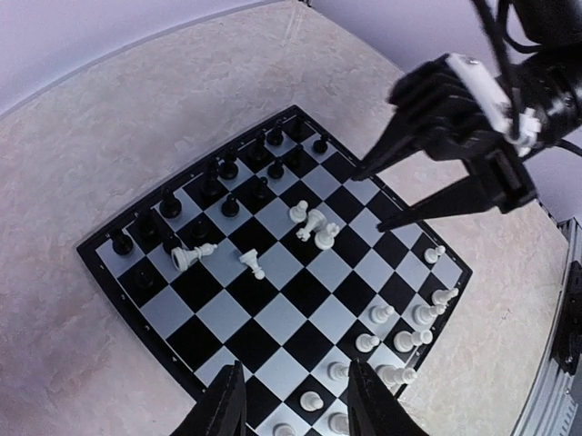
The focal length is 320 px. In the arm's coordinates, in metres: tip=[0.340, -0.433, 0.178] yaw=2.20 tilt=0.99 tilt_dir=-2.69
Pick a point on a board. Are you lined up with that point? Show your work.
Board: at (292, 322)
Spot straight below the gripper: (242, 380)
Gap right in the picture ≈ 0.037 m
Gap up in the picture ≈ 0.047 m
Picture right, in the arm's axes = (cos(yaw), sin(yaw)) = (cos(2.20), sin(2.20)) = (-0.589, 0.808)
Picture up, in the arm's axes = (-sin(yaw), cos(yaw)) = (-0.808, -0.589)
Move = gap right × picture right + gap up × picture up = 0.037 × (-0.589, 0.808) + 0.047 × (-0.808, -0.589) = (-0.060, 0.002) m
Target = tip + move = (0.340, -0.433) + (-0.060, 0.002) = (0.280, -0.431) m
Length of the move = √((-0.060)² + 0.002²) = 0.060 m
Lined up (within 0.02 m)? 0.060 ≥ 0.02, so no
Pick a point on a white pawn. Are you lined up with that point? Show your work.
White pawn: at (433, 254)
Spot straight below the gripper: (242, 380)
Gap right in the picture ≈ 0.185 m
Gap up in the picture ≈ 0.114 m
Picture right, in the arm's axes = (cos(yaw), sin(yaw)) = (cos(2.20), sin(2.20)) = (-0.589, 0.808)
Picture up, in the arm's axes = (-sin(yaw), cos(yaw)) = (-0.808, -0.589)
Move = gap right × picture right + gap up × picture up = 0.185 × (-0.589, 0.808) + 0.114 × (-0.808, -0.589) = (-0.201, 0.082) m
Target = tip + move = (0.340, -0.433) + (-0.201, 0.082) = (0.139, -0.351) m
Length of the move = √((-0.201)² + 0.082²) = 0.217 m
Lined up (within 0.02 m)? 0.217 ≥ 0.02, so no
